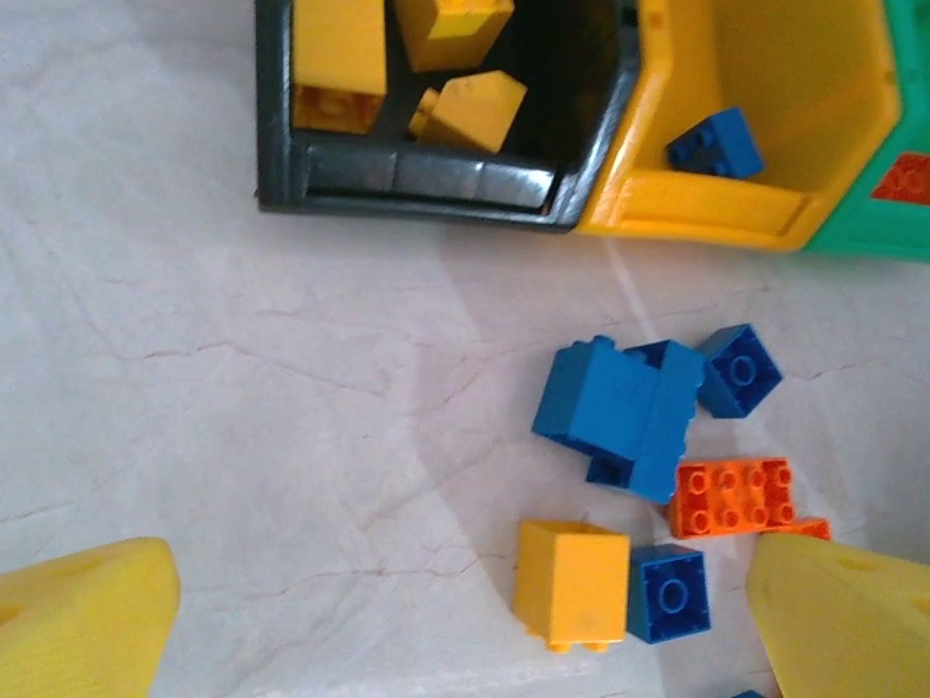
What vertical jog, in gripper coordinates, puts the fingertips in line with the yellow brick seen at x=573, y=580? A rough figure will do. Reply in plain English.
The gripper's vertical error to the yellow brick seen at x=573, y=580, expressed in its own frame, is 9 centimetres down.
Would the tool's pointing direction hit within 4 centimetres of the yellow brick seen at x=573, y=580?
no
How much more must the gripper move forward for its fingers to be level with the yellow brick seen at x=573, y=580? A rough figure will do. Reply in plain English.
The fingertips would draw even with the yellow brick seen at x=573, y=580 after a forward move of 8 centimetres.
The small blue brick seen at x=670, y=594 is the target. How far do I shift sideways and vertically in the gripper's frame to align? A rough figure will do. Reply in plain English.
In the gripper's frame, pointing the fingers straight at the small blue brick seen at x=670, y=594 calls for a shift of 9 centimetres to the right and 12 centimetres down.
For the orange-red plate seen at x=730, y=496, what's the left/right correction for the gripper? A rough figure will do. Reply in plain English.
To line the gripper up with the orange-red plate seen at x=730, y=496, it needs to move 12 centimetres to the right.
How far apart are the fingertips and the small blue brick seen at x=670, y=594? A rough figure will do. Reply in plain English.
The small blue brick seen at x=670, y=594 is located 18 centimetres from the end effector's fingertips.
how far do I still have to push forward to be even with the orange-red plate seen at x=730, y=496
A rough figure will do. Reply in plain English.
The remaining forward travel before the fingers are even with the orange-red plate seen at x=730, y=496 is 13 centimetres.
